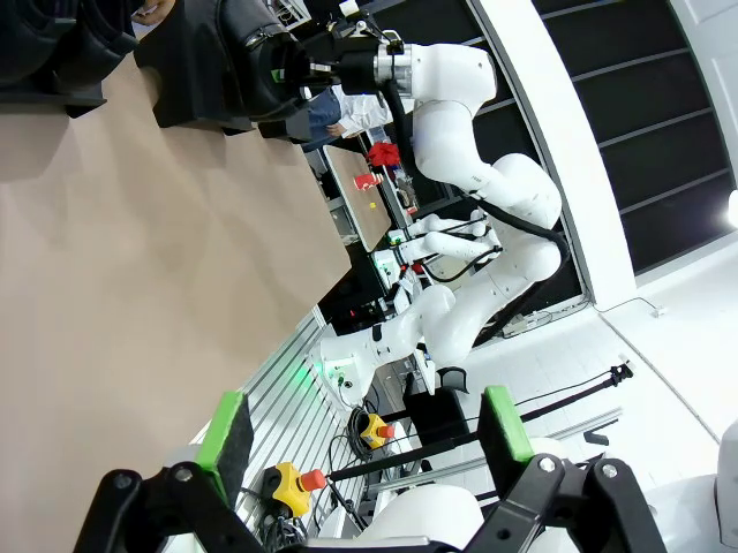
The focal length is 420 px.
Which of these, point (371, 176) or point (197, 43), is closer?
point (197, 43)

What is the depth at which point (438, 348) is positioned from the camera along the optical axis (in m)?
0.975

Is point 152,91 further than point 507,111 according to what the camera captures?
No

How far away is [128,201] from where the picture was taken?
434 millimetres

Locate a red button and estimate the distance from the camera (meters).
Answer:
(315,479), 0.678 meters

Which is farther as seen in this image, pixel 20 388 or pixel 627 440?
pixel 627 440

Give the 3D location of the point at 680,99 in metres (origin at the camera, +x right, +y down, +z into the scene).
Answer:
(3.391, -1.989, 3.312)

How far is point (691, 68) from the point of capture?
10.385 ft

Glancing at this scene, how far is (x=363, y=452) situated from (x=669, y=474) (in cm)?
210.3

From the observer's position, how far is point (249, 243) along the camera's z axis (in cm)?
70.2

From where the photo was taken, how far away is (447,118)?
572 mm

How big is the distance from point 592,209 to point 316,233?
146.96 inches

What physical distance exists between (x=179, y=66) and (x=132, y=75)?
0.250 feet

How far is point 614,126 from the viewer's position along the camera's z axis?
141.91 inches

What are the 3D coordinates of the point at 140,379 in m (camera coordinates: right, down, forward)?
(-0.228, 0.097, 0.367)

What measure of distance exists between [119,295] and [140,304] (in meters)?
0.031

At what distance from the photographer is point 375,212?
8.333 feet

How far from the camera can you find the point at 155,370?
0.392 m
